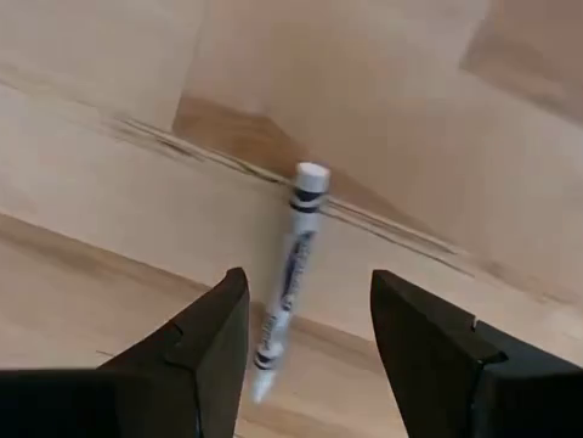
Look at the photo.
The picture puts the white-and-grey crayon at (289,279) at a depth of 13.0 centimeters.
The picture puts the spot at (132,269) at a depth of 12.8 centimeters.
The picture puts the spot at (148,164) at a depth of 11.3 centimeters.
